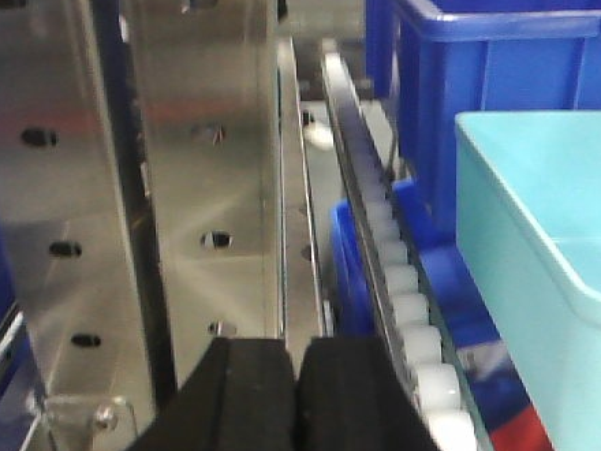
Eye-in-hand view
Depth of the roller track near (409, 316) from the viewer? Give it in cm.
44.8 centimetres, roughly.
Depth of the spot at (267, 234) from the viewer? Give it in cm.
28.8 centimetres, roughly.
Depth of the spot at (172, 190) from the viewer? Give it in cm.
26.1 centimetres, roughly.
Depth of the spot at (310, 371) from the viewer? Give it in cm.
10.1 centimetres, roughly.
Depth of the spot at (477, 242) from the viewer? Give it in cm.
41.2 centimetres, roughly.
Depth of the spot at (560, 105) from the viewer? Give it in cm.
47.7 centimetres, roughly.
